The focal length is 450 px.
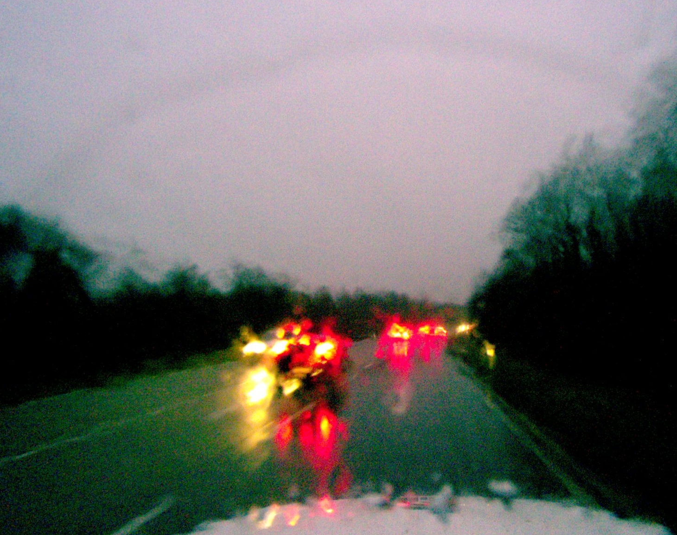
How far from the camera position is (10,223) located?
35.2m

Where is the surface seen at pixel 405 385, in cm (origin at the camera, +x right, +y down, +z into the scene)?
(179, 313, 1178)

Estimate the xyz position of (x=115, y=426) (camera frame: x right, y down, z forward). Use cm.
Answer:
(-368, 266, 797)

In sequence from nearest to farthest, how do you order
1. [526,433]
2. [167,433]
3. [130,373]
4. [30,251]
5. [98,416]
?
[526,433]
[167,433]
[98,416]
[130,373]
[30,251]

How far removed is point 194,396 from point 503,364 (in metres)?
10.6

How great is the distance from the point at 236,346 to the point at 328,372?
26.1 metres

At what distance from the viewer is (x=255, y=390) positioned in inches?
445

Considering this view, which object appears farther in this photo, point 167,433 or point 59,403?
point 59,403

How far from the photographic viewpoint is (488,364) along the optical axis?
50.3 feet

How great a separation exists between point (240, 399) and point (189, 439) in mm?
3862

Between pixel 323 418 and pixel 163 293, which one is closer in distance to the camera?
pixel 323 418

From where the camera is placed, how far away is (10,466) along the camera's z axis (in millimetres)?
5771

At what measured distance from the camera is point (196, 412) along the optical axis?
29.7 ft

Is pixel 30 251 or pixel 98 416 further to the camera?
pixel 30 251

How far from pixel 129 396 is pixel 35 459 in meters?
5.92

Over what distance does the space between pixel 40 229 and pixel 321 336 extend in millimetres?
31362

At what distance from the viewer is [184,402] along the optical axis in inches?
410

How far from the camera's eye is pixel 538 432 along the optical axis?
20.0 feet

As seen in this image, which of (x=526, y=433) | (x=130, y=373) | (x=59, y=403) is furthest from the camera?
(x=130, y=373)

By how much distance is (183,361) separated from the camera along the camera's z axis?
24.6 metres

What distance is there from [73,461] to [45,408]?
16.7 feet

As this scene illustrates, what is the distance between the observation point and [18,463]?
19.4 ft

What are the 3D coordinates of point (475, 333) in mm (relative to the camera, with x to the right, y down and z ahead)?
(4934, 2315, 15534)
